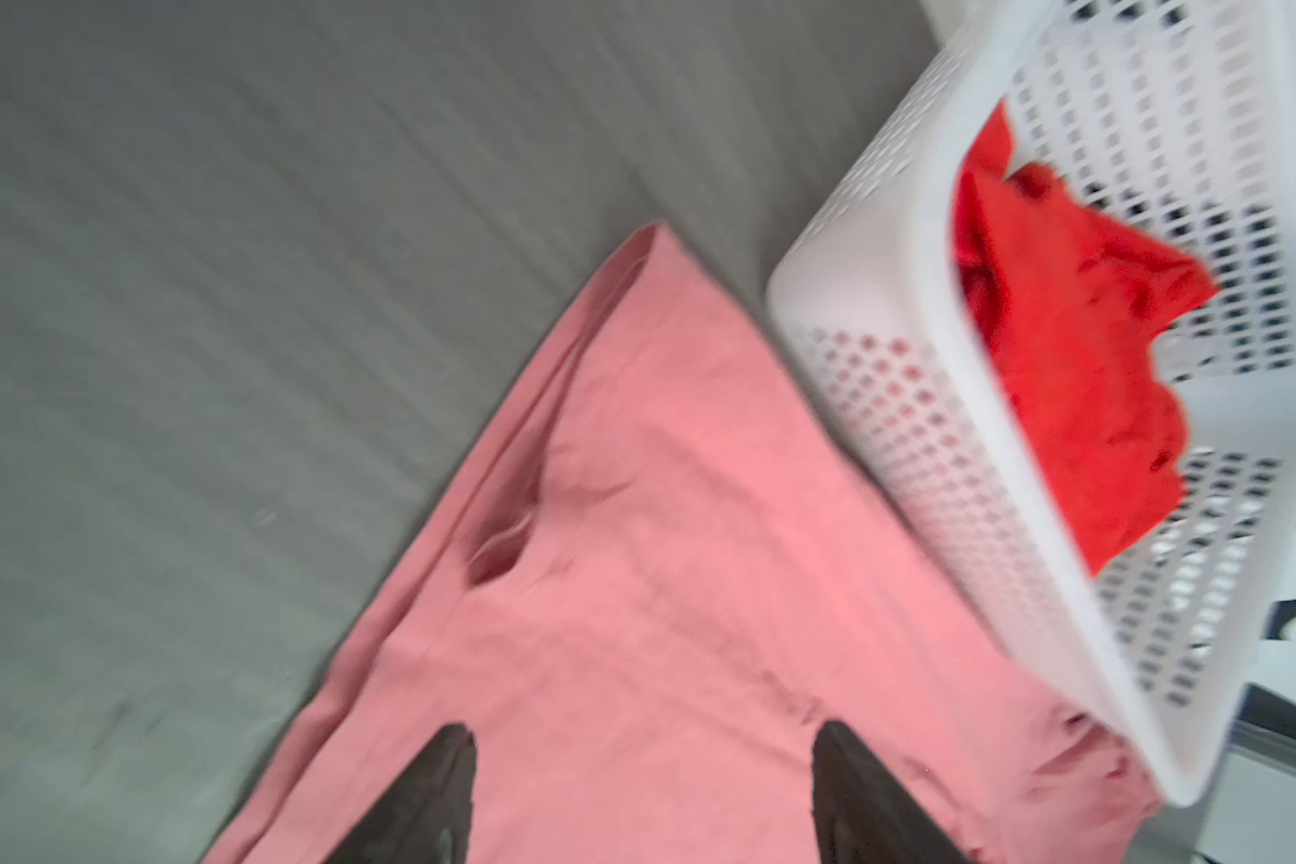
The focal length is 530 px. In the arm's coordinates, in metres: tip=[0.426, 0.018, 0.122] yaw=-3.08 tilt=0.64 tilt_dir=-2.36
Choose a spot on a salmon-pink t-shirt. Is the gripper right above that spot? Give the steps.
Salmon-pink t-shirt: at (641, 534)
Going straight down, the gripper lands at: (480, 594)
Gap right in the image ≈ 0.063 m
Gap up in the image ≈ 0.013 m
Image right, in the arm's axes = (cos(yaw), sin(yaw)) = (cos(-3.08), sin(-3.08)) = (-0.998, -0.062)
Image up, in the arm's axes = (-sin(yaw), cos(yaw)) = (0.062, -0.998)
Move = gap right × image right + gap up × image up = 0.063 × (-0.998, -0.062) + 0.013 × (0.062, -0.998) = (-0.062, -0.017) m
Target = tip + move = (0.426, 0.018) + (-0.062, -0.017) = (0.364, 0.001) m
Distance to move = √((-0.062)² + (-0.017)²) = 0.064 m
Lined up (within 0.02 m)? 0.064 ≥ 0.02, so no
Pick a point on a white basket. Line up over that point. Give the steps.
White basket: at (886, 329)
Going straight down, the gripper lands at: (480, 594)
Gap right in the image ≈ 0.106 m
Gap up in the image ≈ 0.083 m
Image right, in the arm's axes = (cos(yaw), sin(yaw)) = (cos(-3.08), sin(-3.08)) = (-0.998, -0.062)
Image up, in the arm's axes = (-sin(yaw), cos(yaw)) = (0.062, -0.998)
Move = gap right × image right + gap up × image up = 0.106 × (-0.998, -0.062) + 0.083 × (0.062, -0.998) = (-0.101, -0.089) m
Target = tip + move = (0.426, 0.018) + (-0.101, -0.089) = (0.325, -0.071) m
Distance to move = √((-0.101)² + (-0.089)²) = 0.135 m
Lined up before moving (within 0.02 m)? 0.135 ≥ 0.02, so no
